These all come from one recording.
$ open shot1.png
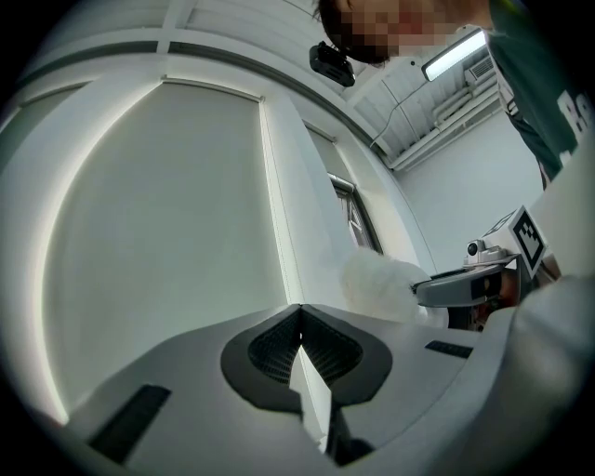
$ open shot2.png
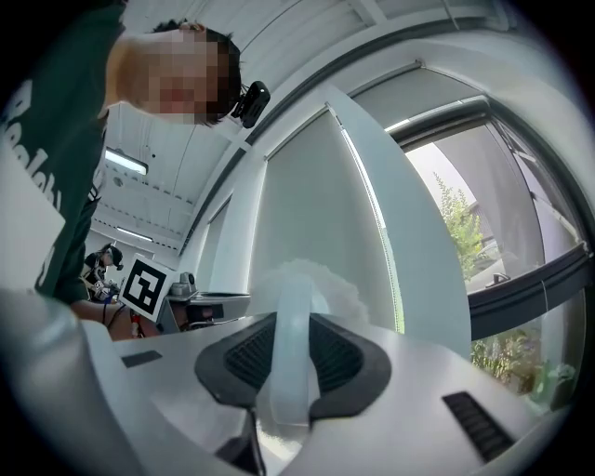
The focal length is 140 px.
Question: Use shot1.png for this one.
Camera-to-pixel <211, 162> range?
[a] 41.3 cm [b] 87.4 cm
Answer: a

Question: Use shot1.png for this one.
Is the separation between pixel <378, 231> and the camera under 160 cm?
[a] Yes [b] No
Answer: a

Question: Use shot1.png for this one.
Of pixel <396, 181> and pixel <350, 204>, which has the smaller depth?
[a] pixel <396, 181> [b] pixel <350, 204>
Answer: b

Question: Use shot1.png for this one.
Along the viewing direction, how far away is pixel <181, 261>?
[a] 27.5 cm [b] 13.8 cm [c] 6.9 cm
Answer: a

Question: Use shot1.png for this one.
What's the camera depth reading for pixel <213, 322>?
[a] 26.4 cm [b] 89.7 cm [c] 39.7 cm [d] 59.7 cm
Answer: a

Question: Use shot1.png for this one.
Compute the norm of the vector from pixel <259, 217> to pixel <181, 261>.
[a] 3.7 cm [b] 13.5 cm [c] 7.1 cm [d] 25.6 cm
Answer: d

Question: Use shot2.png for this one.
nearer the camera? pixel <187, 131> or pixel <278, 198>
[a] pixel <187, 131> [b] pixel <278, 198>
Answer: b

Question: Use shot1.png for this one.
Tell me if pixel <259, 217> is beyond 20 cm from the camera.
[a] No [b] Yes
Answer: b

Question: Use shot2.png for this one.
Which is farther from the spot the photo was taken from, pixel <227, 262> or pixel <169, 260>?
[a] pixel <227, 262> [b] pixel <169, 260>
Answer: b

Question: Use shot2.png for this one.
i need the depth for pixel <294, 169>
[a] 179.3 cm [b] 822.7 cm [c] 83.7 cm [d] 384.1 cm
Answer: c

